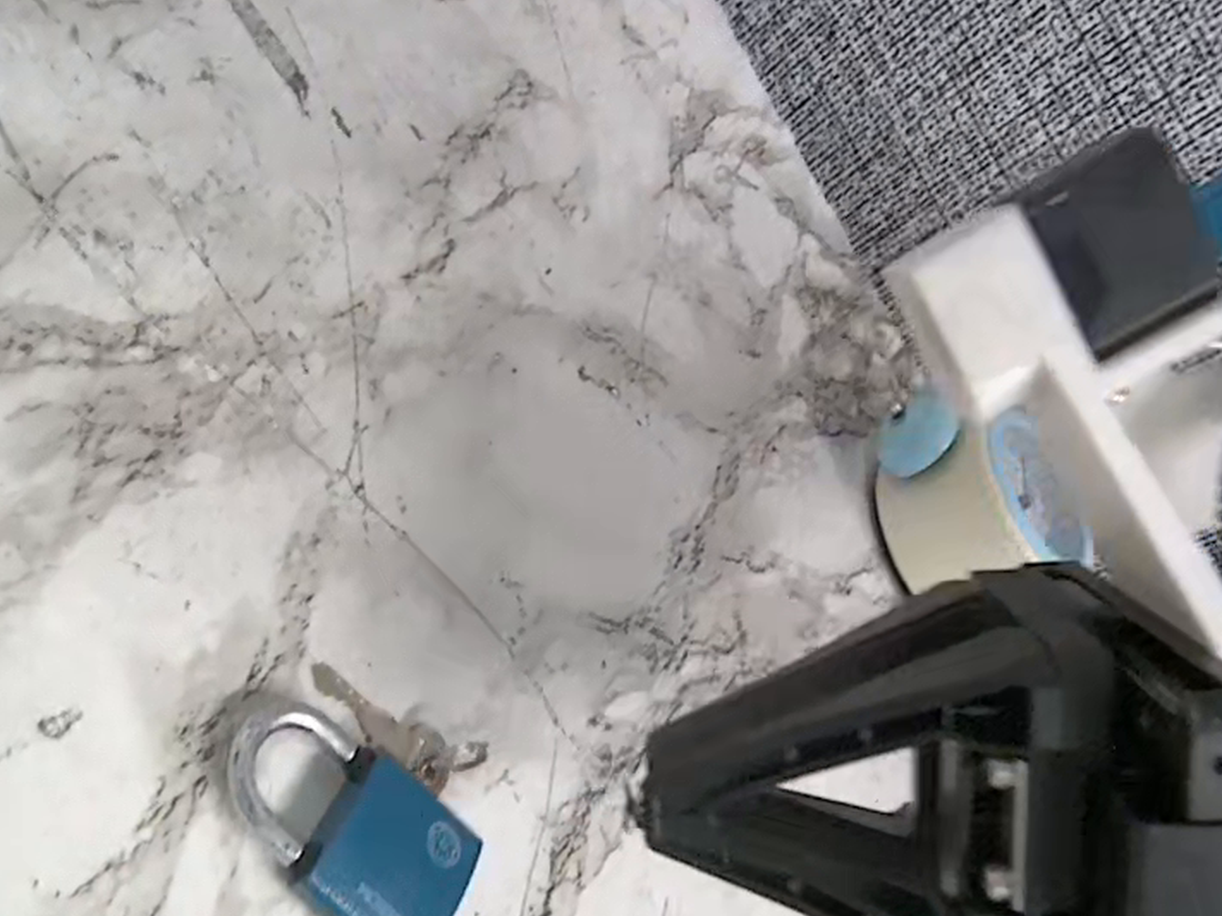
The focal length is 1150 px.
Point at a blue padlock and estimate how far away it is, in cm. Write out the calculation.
Pixel: (389, 849)
Edge pixels: (294, 882), (407, 769)
Span in the image = √((407 − 294)² + (882 − 769)²) = 160 px
True span ≈ 3.5 cm
Depth = focal length × true span / span in the image = 1150 × 3.5 / 160 = 25.2 cm
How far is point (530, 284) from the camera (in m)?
0.381
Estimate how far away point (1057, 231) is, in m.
0.199
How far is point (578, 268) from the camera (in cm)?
40.2
